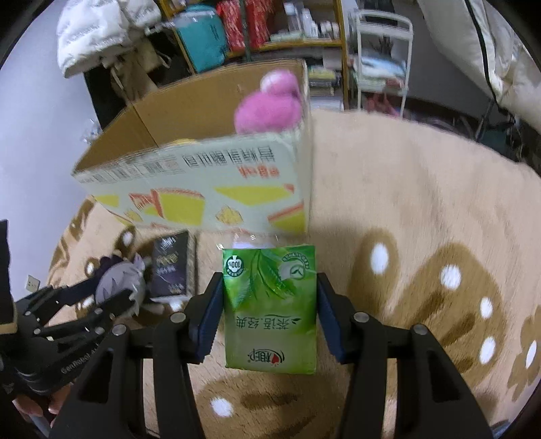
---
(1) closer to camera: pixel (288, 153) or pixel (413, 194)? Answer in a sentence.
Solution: Pixel (288, 153) is nearer the lens.
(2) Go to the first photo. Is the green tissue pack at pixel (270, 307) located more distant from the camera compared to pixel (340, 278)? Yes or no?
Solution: no
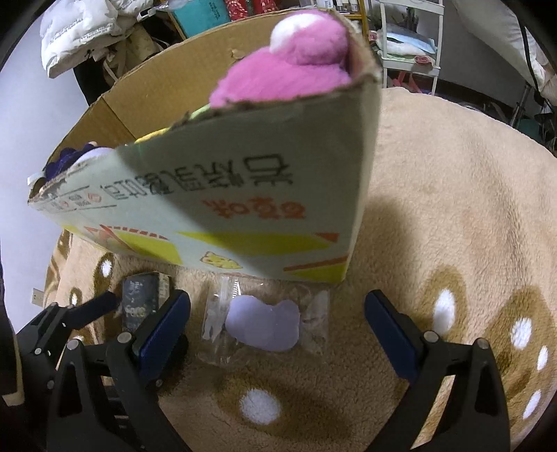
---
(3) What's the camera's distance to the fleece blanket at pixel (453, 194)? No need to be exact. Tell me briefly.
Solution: Depth: 121mm.
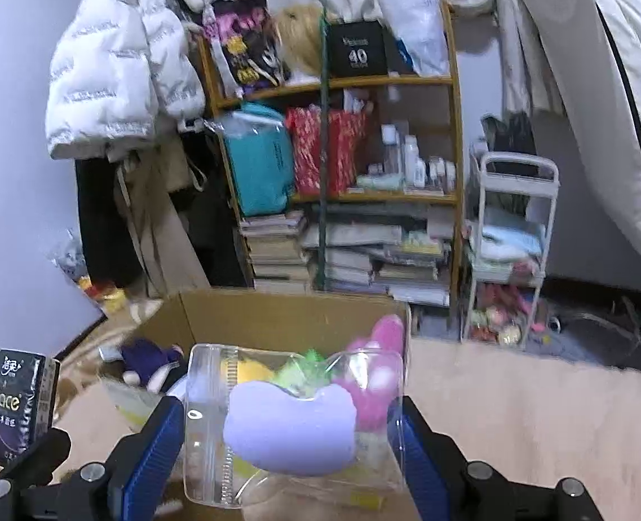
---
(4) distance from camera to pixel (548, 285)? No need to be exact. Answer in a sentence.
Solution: Pixel (548, 285) sits about 1139mm away.
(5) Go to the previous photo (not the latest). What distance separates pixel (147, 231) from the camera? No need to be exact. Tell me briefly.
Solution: 80mm or so.
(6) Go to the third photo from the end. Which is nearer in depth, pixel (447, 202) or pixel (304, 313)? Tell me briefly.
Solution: Going with pixel (304, 313).
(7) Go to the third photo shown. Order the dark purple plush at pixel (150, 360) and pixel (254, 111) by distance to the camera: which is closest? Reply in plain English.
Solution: The dark purple plush at pixel (150, 360), by the look of it.
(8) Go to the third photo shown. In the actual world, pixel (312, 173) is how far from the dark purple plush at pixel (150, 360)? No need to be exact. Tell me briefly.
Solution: ~788mm
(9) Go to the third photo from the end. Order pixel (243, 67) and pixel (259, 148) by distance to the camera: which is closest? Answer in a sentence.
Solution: Pixel (259, 148) is closer.
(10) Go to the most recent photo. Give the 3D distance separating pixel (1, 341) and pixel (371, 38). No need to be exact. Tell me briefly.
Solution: Roughly 1482mm.
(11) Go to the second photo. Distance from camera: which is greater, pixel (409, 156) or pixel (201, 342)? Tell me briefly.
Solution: Looks like pixel (409, 156).
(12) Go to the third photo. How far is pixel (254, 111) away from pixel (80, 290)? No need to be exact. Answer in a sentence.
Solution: I get 915mm.
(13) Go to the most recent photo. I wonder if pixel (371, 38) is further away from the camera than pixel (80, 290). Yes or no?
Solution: no
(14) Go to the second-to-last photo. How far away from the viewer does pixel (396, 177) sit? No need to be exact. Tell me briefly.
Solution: Roughly 140mm.
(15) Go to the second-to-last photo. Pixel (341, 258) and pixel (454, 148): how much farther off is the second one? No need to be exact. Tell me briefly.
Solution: Roughly 58mm farther from the camera.
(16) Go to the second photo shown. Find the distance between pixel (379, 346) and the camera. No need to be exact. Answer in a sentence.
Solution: That's 100mm.
